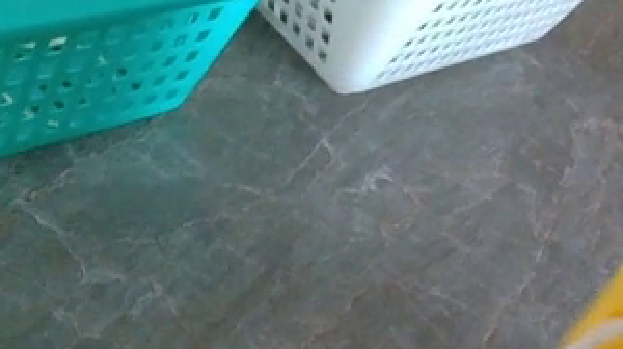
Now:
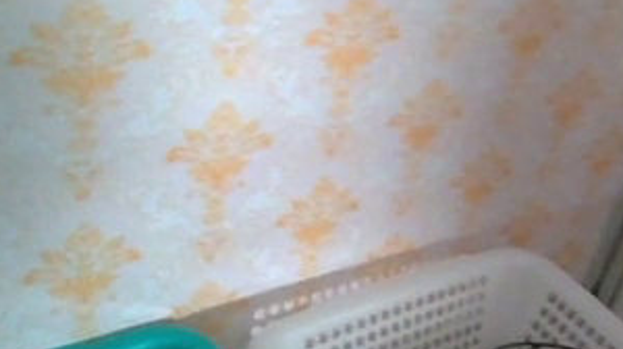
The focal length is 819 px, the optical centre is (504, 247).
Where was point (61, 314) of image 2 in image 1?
out of view
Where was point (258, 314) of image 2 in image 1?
out of view
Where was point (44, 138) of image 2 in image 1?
out of view
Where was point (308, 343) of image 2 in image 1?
out of view
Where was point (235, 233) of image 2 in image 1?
out of view
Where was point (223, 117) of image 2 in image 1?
out of view
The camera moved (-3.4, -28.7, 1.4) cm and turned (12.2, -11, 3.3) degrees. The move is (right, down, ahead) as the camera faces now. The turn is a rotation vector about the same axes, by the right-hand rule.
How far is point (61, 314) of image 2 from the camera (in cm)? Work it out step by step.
In image 1: out of view, so can't triangulate
Depth ~ 44.2 cm
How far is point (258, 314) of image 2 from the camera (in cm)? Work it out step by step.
In image 1: out of view, so can't triangulate
Depth ~ 53.8 cm
